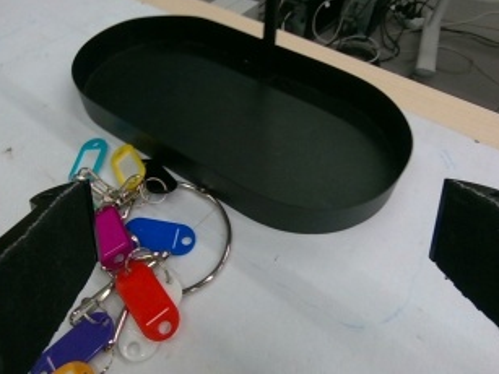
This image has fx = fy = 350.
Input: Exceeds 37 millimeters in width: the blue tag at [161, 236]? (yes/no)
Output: No.
